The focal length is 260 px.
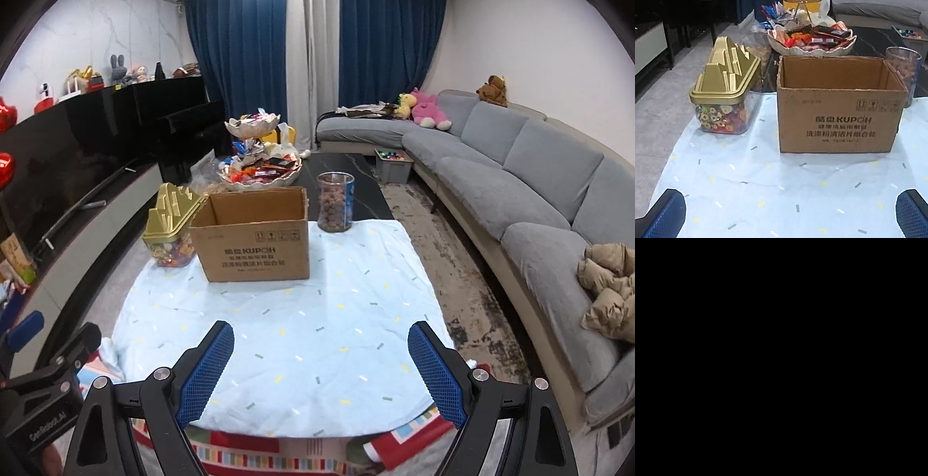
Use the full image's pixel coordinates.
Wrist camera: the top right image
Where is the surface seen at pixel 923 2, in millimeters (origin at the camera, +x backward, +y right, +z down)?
(-1929, 1281, -1067)

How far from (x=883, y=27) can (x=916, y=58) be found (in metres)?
1.628

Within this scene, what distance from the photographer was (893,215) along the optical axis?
390 millimetres

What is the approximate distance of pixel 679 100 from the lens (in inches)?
59.82

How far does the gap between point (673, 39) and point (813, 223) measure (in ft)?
6.436

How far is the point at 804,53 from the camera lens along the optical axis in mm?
700

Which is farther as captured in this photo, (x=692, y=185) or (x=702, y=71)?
(x=702, y=71)

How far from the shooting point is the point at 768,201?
17.01 inches

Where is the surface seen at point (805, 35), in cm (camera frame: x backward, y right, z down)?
(-75.5, 7.2, -25.5)

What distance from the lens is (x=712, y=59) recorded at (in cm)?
54.4

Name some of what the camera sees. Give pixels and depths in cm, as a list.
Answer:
- cardboard box [839,105]: 44.6 cm

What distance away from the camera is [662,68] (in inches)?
73.72

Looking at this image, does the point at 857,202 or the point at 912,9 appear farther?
the point at 912,9

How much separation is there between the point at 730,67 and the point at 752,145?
0.576 feet

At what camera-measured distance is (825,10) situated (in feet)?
3.319

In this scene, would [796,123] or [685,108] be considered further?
[685,108]

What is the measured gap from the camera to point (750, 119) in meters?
0.622

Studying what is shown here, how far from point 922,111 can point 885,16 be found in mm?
1614
